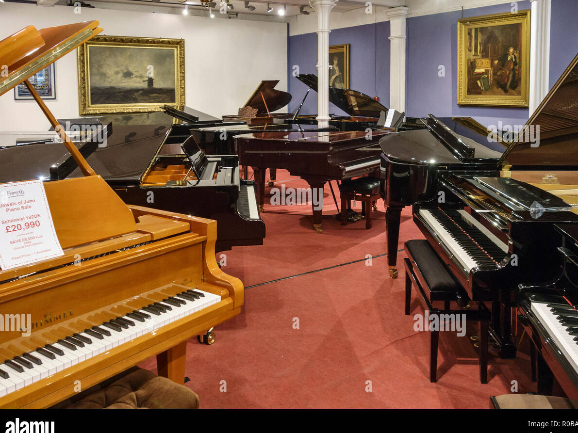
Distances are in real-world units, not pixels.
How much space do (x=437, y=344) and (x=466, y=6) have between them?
7343 mm

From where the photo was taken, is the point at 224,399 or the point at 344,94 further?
the point at 344,94

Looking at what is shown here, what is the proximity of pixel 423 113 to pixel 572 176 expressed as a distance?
610cm

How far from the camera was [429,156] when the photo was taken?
153 inches

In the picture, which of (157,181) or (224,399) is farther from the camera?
(157,181)

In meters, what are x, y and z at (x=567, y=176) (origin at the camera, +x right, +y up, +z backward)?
(2.04, 0.30, -3.66)

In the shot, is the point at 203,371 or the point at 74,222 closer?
the point at 74,222

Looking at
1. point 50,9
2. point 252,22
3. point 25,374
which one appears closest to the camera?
point 25,374

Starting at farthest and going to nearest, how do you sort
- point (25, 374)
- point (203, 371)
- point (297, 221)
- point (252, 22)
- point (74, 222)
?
point (252, 22) > point (297, 221) > point (203, 371) > point (74, 222) > point (25, 374)

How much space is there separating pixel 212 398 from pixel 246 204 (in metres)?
1.43

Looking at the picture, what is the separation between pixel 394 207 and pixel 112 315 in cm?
271

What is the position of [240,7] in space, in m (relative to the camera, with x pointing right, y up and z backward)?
(-1.04, 4.53, -10.93)

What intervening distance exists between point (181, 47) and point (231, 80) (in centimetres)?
140

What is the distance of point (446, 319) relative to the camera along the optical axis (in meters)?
2.60

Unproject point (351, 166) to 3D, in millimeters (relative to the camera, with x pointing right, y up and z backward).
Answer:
(668, 537, -5393)

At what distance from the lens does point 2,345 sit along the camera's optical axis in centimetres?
149

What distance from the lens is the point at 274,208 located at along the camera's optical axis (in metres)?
6.93

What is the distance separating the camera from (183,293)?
6.59 feet

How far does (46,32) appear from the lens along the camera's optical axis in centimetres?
203

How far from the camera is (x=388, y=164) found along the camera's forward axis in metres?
3.85

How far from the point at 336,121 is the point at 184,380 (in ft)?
21.8

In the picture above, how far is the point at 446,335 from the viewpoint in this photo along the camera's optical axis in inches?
126

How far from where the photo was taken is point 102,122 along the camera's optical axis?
5.21m
